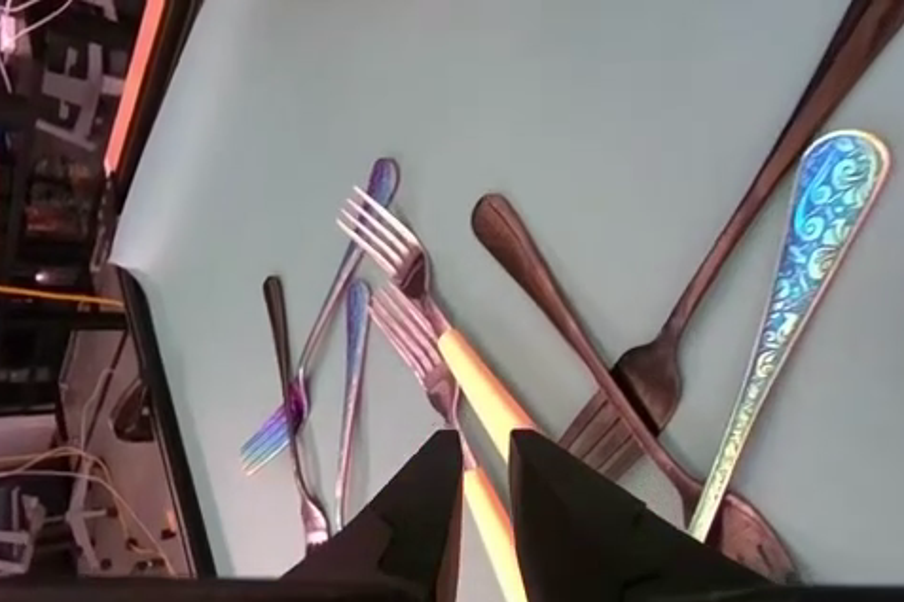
Which way should the gripper move sideways to get away from the orange handle at x=497, y=407, left or right?
Left

I'm trying to figure out the layout here. Is the dark handle at x=821, y=97 on the left or the right of the glossy iridescent blue-purple fork at x=264, y=445 in the photo?
Right

In comparison to the glossy iridescent blue-purple fork at x=264, y=445, how is the dark handle at x=821, y=97 placed relative to the camera: closer or farther?
Closer

With respect to the orange handle at x=497, y=407, where is the dark handle at x=821, y=97 in depth from the camera: closer or farther?
Closer

To be placed on the dark handle at x=821, y=97, does the orange handle at x=497, y=407 have to go down or up in the frame?
Up

